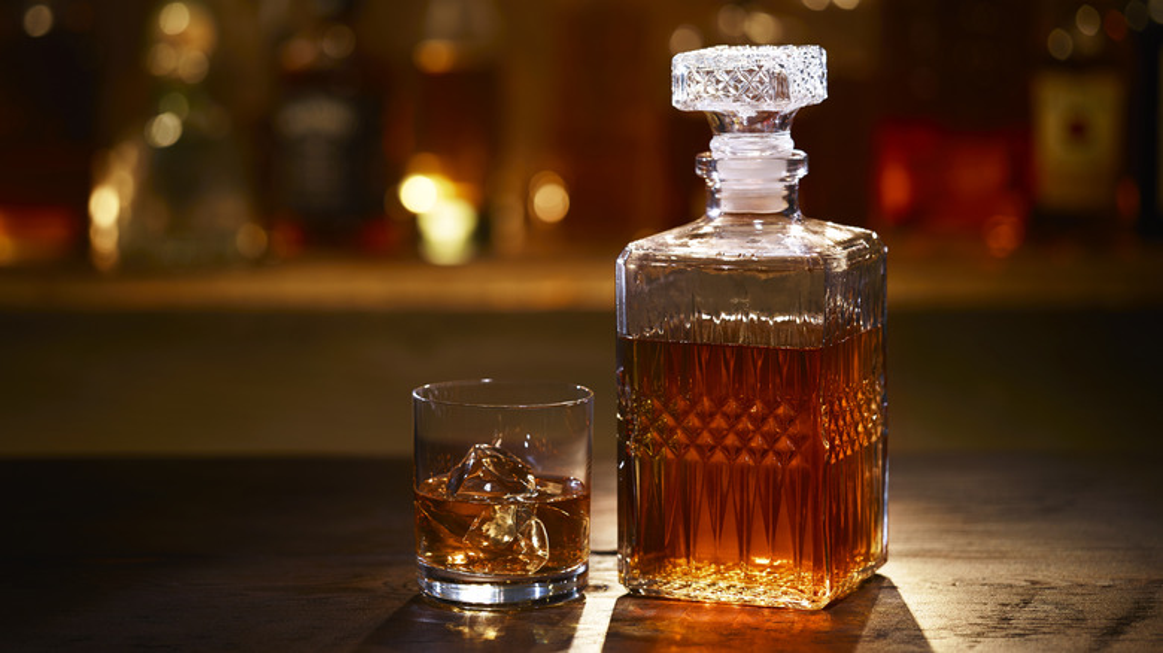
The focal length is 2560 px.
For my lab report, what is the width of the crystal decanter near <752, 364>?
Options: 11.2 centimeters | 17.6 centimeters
11.2 centimeters
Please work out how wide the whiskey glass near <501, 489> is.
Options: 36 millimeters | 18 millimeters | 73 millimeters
73 millimeters
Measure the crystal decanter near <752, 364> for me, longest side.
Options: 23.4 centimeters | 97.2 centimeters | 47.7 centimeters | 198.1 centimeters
23.4 centimeters
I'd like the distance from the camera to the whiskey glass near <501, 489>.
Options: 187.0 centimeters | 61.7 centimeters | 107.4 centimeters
107.4 centimeters
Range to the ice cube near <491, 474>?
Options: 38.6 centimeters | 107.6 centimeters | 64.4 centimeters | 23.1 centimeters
107.6 centimeters
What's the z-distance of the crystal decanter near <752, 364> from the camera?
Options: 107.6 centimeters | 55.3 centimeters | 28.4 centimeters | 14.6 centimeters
107.6 centimeters
